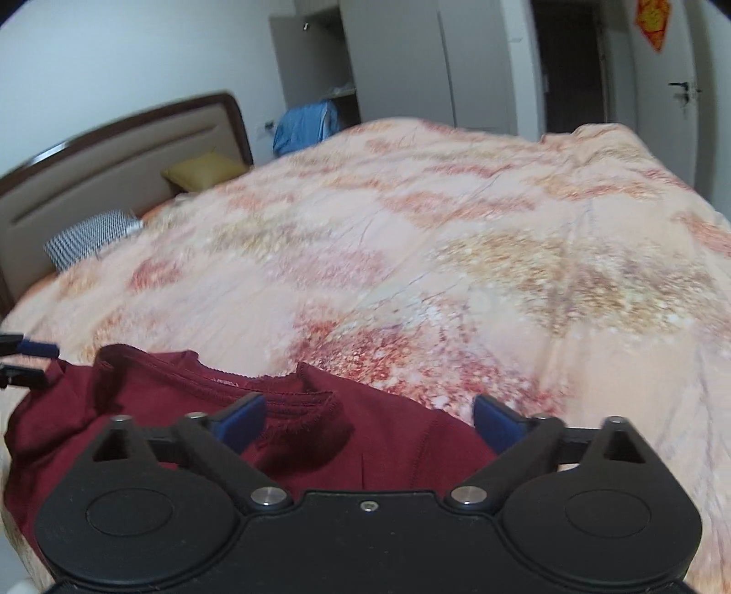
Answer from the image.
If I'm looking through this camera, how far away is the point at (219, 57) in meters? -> The point at (219, 57) sits about 1.77 meters away.
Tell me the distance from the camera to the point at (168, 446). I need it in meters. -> 0.08 meters, roughly.
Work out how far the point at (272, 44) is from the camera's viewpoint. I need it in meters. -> 2.12 meters.
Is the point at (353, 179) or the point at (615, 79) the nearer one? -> Closer: the point at (353, 179)
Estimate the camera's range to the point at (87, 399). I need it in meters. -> 0.22 meters from the camera.
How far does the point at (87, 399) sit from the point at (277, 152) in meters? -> That's roughly 2.70 meters.
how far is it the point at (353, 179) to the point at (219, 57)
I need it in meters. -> Estimated: 2.07 meters.
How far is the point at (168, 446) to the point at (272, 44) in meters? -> roughly 3.19 meters
